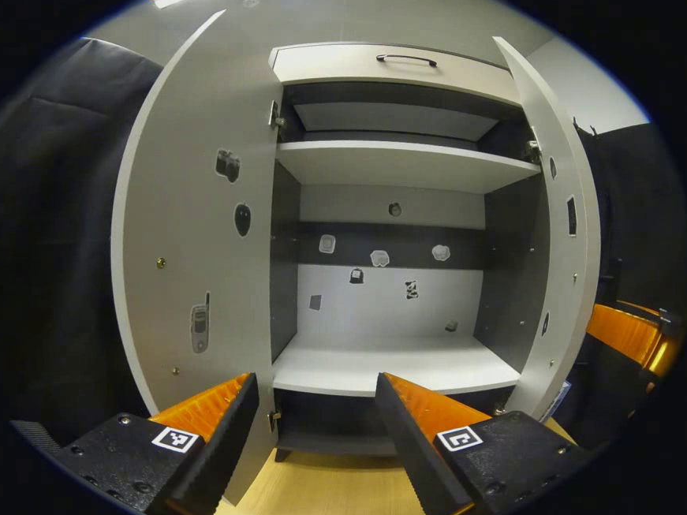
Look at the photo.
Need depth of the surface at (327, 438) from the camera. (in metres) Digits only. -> 0.415
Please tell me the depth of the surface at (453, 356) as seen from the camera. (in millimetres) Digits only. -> 498
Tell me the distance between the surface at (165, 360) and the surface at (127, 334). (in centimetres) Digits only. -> 4.1
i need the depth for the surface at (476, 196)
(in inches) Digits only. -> 23.9
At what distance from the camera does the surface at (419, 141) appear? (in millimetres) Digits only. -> 605
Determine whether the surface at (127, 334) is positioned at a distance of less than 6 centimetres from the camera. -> No.
